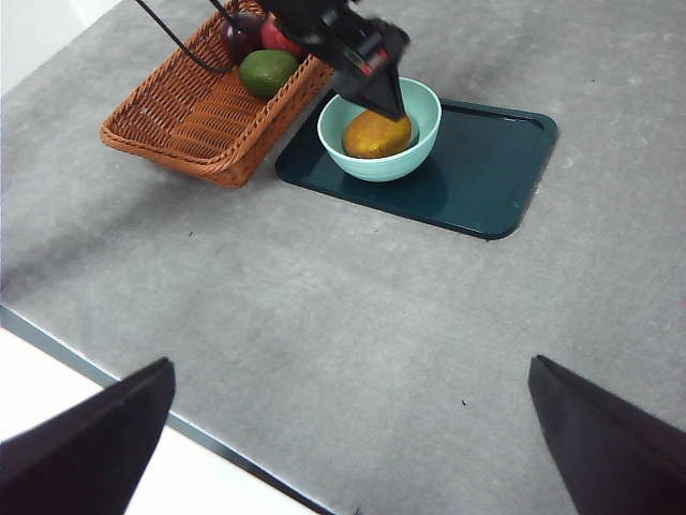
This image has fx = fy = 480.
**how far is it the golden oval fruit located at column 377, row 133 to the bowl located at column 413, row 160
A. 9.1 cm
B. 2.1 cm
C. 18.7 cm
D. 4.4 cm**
D

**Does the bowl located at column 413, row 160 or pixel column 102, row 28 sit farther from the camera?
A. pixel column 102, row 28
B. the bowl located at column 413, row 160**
A

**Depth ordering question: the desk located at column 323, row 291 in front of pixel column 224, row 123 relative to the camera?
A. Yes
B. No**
A

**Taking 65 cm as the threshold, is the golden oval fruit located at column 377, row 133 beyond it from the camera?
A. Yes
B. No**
B

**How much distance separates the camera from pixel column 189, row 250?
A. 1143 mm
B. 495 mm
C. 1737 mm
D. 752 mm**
B

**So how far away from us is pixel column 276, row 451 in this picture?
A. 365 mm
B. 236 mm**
A

